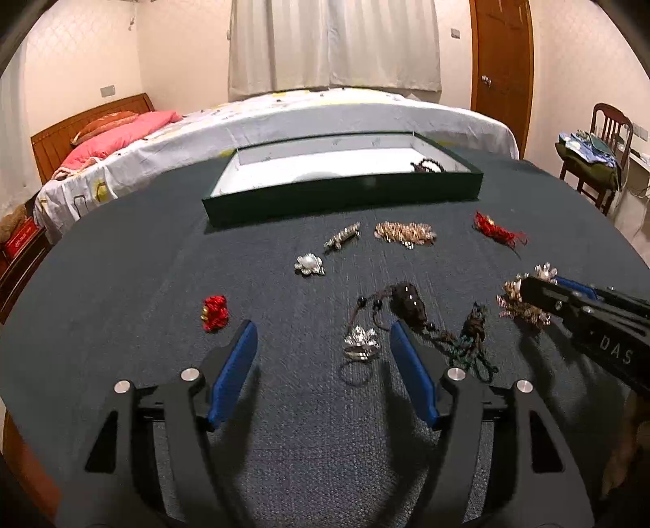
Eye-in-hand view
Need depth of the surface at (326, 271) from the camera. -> 19.0 cm
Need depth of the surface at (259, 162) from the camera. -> 39.9 cm
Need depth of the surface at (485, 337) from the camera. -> 13.2 cm
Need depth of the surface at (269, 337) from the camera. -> 14.8 cm
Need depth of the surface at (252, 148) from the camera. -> 38.8 cm
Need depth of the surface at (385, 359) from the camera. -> 13.1 cm
